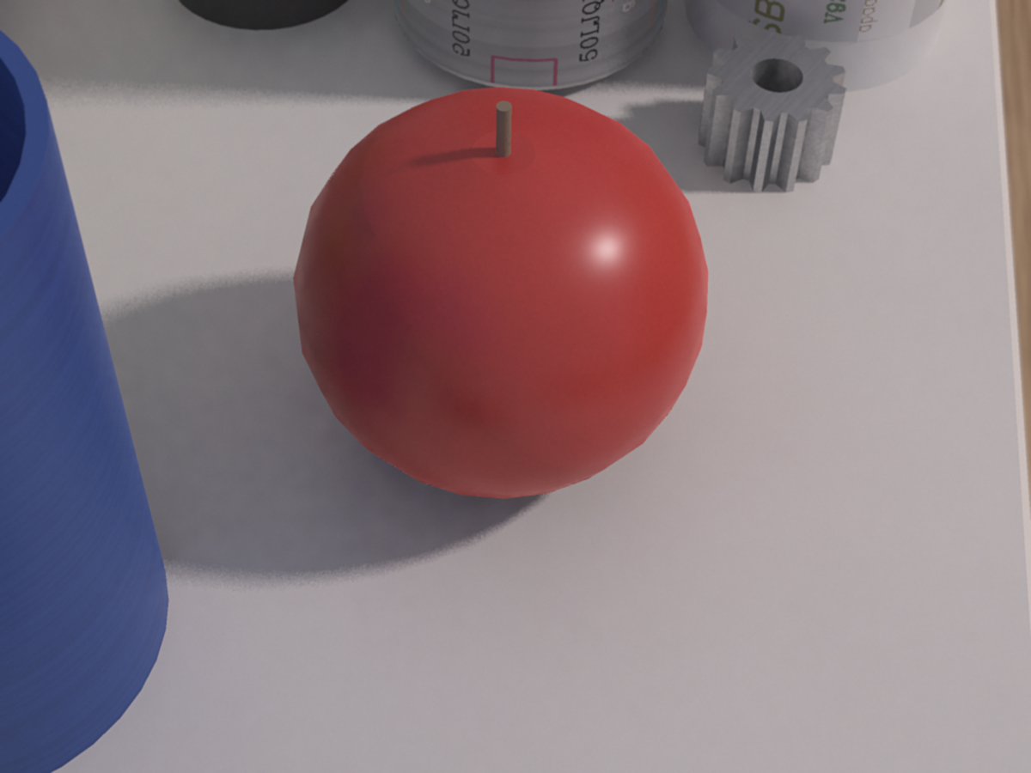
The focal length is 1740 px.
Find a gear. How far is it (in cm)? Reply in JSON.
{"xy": [771, 111], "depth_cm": 37.1}
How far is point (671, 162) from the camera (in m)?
0.39
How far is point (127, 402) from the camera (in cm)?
34.4
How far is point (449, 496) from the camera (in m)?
0.33
